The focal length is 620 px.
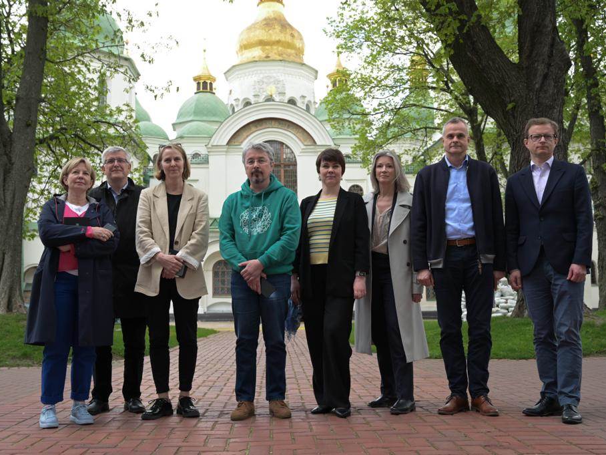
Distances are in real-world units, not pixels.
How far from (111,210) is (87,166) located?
1.45ft

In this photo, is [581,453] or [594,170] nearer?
[581,453]

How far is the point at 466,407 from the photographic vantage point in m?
4.91

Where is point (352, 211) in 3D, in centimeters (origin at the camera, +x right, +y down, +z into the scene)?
(41, -13, 514)

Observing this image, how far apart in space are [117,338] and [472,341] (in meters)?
8.07

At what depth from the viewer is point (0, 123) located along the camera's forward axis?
12285 millimetres

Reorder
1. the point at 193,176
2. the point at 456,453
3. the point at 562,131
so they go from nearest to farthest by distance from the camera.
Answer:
the point at 456,453
the point at 562,131
the point at 193,176

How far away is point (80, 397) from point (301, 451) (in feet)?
6.48

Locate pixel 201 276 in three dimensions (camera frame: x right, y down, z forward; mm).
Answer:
(-834, 404, 5066)

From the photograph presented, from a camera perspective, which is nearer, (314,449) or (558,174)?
(314,449)

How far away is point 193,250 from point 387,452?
7.36ft

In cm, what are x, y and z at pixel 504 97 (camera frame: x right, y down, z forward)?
(297, -191, 919)

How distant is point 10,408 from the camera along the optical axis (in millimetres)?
5395

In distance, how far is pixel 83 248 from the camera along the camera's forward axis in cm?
476

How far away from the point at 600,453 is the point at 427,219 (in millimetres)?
2172

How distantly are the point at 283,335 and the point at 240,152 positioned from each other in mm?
31330

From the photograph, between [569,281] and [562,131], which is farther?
[562,131]

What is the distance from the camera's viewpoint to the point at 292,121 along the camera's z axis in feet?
117

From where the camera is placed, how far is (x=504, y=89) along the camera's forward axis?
9.08 metres

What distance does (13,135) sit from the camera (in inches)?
486

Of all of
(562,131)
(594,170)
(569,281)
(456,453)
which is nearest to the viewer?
(456,453)

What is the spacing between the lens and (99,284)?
482cm

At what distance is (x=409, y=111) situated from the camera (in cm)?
2153
